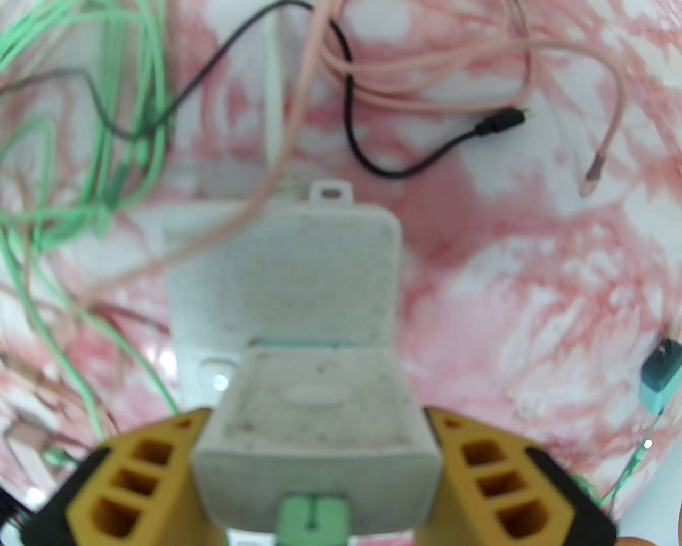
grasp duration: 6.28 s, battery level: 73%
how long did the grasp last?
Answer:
the grasp lasted 6.28 s.
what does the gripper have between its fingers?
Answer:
it's holding a grubby white block with a green piece at its front.
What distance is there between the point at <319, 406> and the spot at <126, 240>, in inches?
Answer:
Best guess: 5 in.
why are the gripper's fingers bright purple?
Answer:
they're not purple, they're yellow and black.
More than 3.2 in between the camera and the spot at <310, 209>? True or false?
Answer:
true
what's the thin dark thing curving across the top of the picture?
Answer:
it's a black cable with a connector on its end.
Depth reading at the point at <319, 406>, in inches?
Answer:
That's 3 in.
